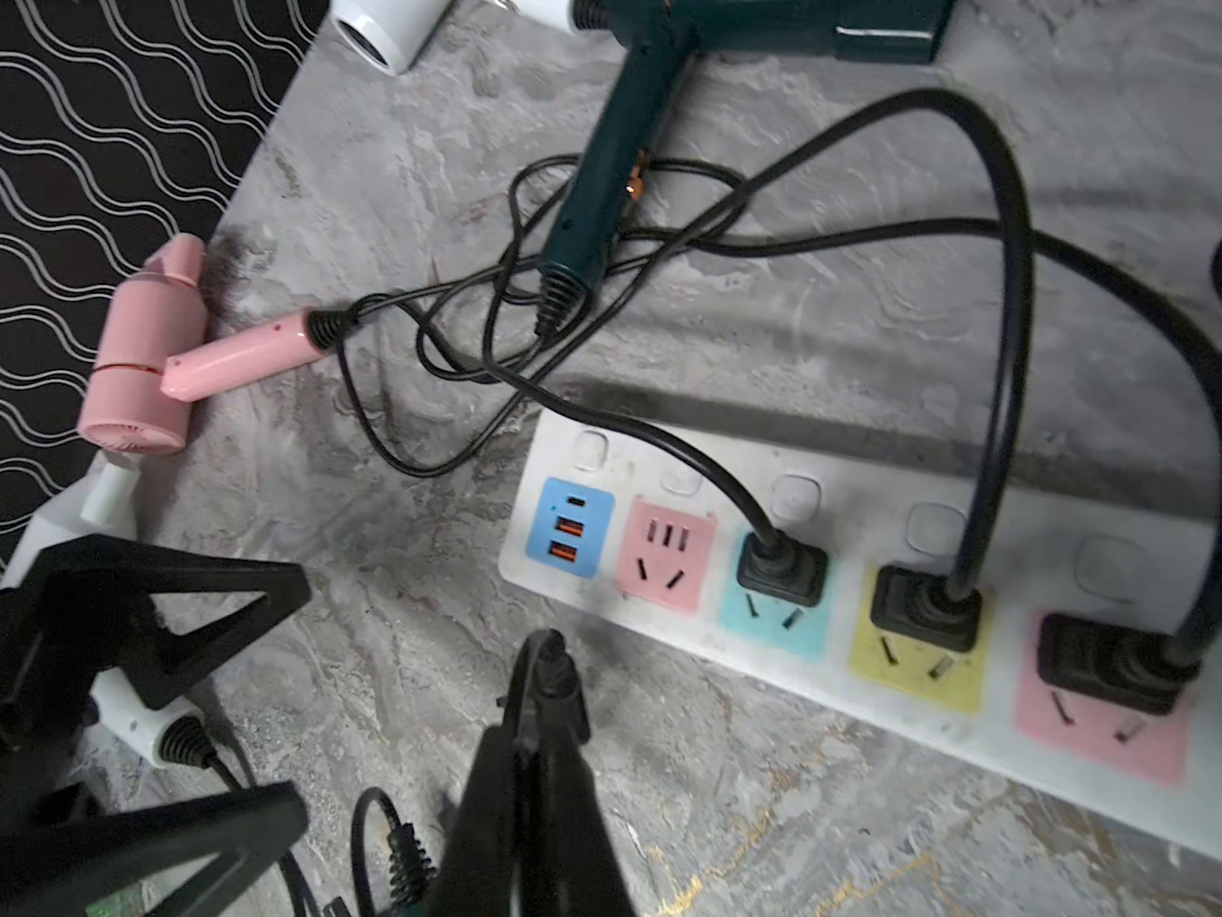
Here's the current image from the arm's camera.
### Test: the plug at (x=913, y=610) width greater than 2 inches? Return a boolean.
False

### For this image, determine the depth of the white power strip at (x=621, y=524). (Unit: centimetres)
Somewhere near 24.1 centimetres.

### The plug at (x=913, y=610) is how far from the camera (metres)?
0.180 metres or so.

